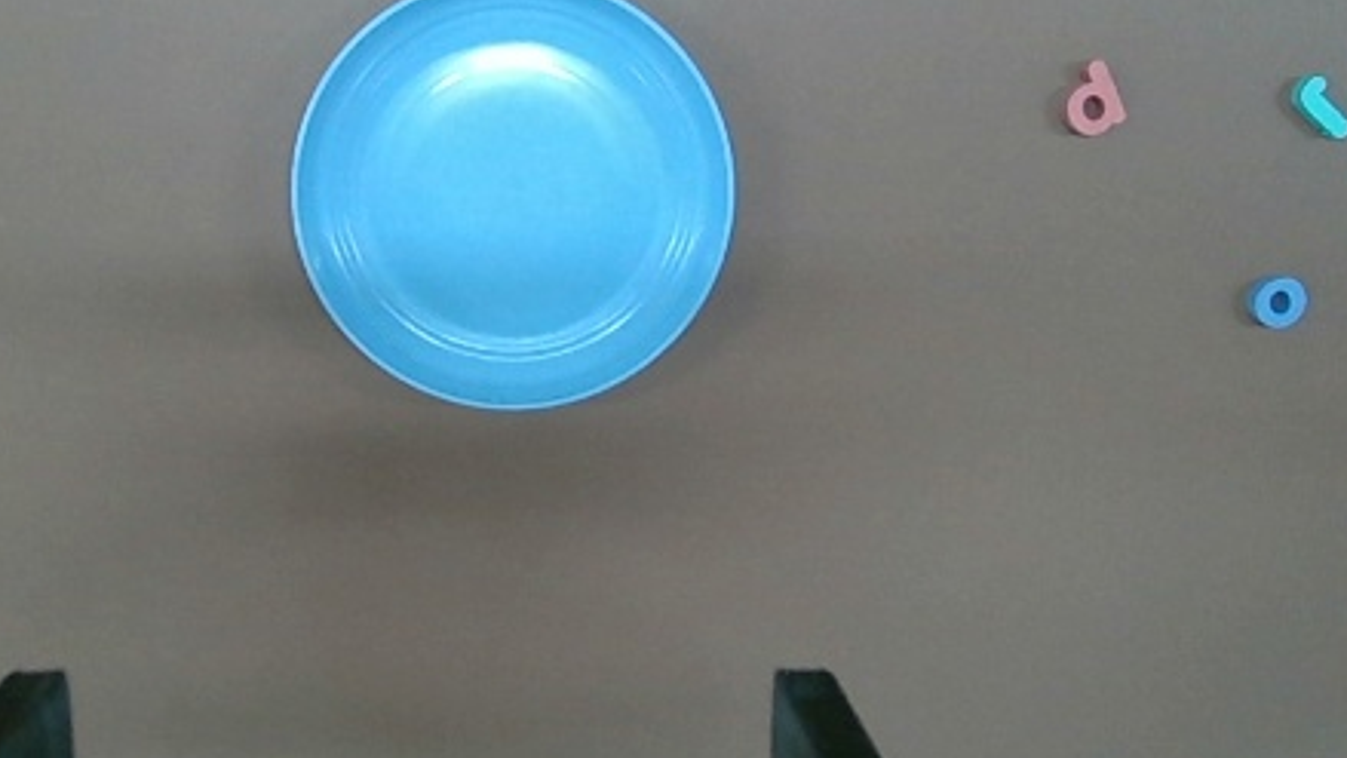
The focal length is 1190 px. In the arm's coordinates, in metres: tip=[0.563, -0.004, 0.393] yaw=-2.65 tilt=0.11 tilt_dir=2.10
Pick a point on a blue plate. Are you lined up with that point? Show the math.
Blue plate: pixel (513, 170)
Where the gripper would land: (474, 209)
Offset right in the image: about 0.019 m
Offset up in the image: about 0.017 m
Image right, in the arm's axes = (cos(yaw), sin(yaw)) = (cos(-2.65), sin(-2.65)) = (-0.882, -0.472)
Image up, in the arm's axes = (-sin(yaw), cos(yaw)) = (0.472, -0.882)
Move = offset right * image right + offset up * image up = 0.019 * (-0.882, -0.472) + 0.017 * (0.472, -0.882) = (-0.009, -0.024) m
New position = tip + move = (0.563, -0.004) + (-0.009, -0.024) = (0.554, -0.028) m
Distance to move = sqrt((-0.009)^2 + (-0.024)^2) = 0.026 m
Lined up (within 0.02 m)? 0.026 >= 0.02, so no
